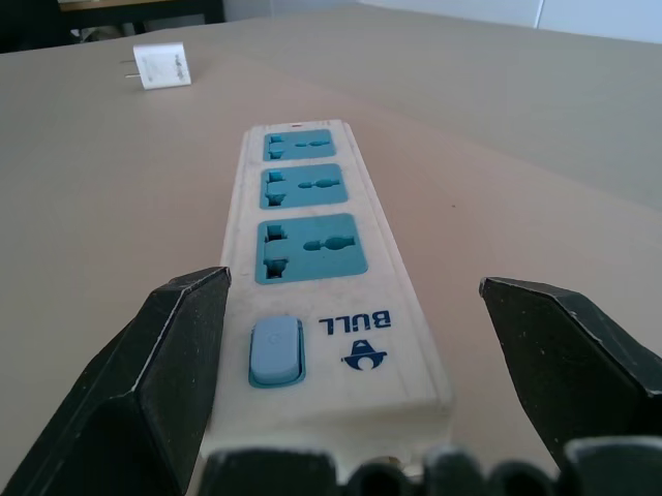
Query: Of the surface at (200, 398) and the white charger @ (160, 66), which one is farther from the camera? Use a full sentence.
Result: Depth comparison of the white charger @ (160, 66) and the surface at (200, 398): the farther is the white charger @ (160, 66).
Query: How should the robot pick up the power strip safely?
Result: Grip it firmly by its long sides and avoid pressing the switch or poking into the sockets.
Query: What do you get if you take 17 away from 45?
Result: 28
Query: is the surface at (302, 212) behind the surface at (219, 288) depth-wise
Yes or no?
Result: yes
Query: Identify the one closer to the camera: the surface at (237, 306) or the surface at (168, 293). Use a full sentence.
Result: Measured from the camera, the closer of the surface at (237, 306) and the surface at (168, 293) is the surface at (168, 293).
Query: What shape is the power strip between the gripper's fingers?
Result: It is a long rectangular block.
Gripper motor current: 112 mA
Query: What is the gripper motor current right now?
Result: The gripper motor current is 112 mA.
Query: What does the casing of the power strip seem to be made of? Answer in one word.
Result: Plastic
